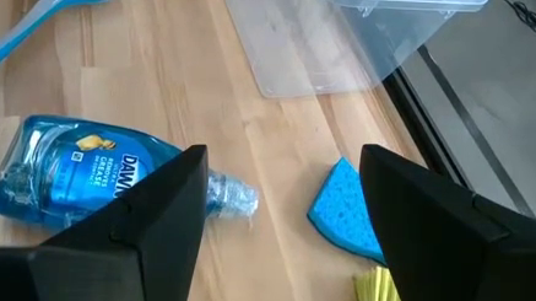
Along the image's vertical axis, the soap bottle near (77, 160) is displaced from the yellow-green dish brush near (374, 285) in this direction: up.
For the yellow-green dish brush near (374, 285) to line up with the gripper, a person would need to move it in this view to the left.
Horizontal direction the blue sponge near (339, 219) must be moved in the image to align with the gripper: left.
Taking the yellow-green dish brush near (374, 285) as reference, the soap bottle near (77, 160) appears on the left side in the photo.
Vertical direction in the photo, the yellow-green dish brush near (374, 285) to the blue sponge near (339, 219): up.
